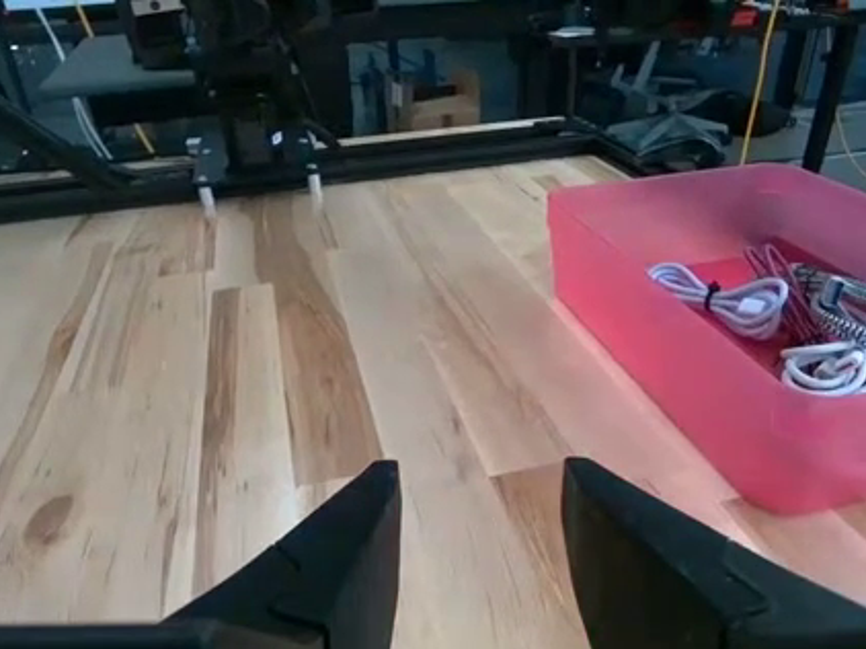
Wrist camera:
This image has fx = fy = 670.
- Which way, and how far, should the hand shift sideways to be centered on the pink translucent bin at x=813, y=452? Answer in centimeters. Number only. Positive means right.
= 14.0
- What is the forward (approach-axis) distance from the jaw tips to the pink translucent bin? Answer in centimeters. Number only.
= 13.5
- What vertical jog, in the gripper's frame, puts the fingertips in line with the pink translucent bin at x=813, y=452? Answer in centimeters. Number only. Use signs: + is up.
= -6.4
